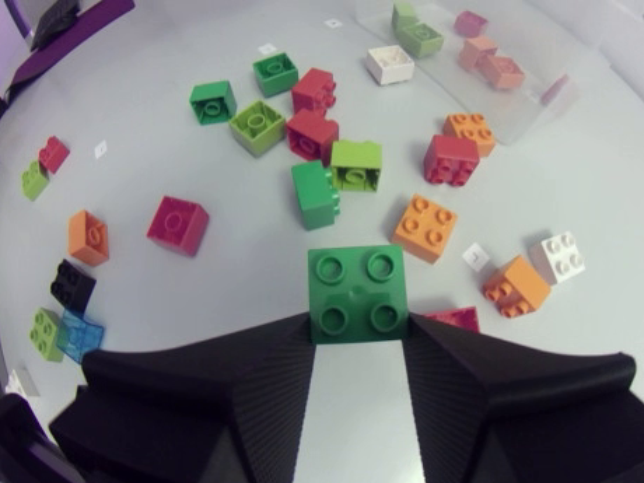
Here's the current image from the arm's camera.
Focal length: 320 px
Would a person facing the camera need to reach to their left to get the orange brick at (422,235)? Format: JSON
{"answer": "yes"}
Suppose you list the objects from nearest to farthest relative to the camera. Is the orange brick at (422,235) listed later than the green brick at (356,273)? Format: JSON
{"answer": "yes"}
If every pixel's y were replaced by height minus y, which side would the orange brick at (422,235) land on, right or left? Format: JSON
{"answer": "right"}
